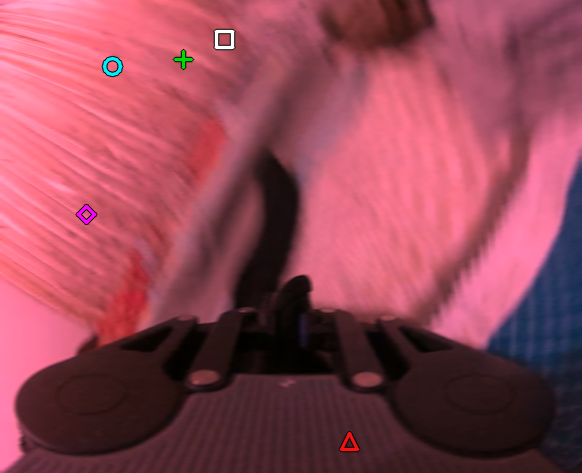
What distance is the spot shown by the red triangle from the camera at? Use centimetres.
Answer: 4.0 cm
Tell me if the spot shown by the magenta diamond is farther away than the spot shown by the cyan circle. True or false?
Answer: True
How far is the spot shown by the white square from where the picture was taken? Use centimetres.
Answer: 107.2 cm
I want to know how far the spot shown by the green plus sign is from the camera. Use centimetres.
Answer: 104.8 cm
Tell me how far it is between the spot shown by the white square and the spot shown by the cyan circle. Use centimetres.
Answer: 54.9 cm
